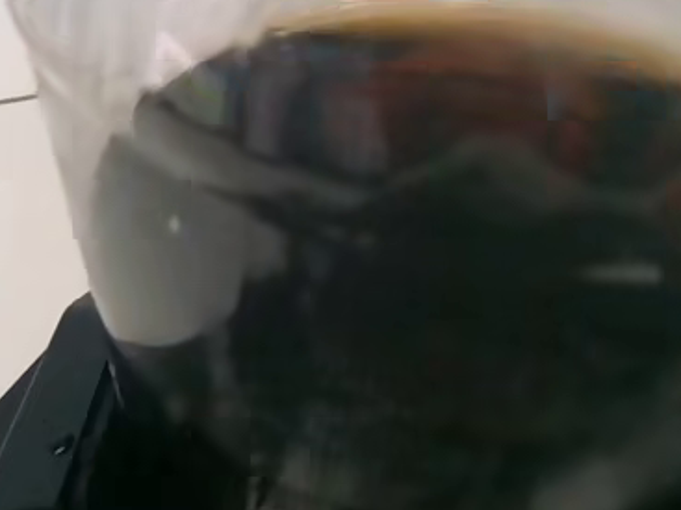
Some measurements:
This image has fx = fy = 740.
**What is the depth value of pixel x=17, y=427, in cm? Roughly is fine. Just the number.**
7

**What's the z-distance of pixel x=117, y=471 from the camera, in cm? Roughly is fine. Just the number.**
7

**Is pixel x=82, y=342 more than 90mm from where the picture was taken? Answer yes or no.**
No

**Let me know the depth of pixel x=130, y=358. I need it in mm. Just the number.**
71

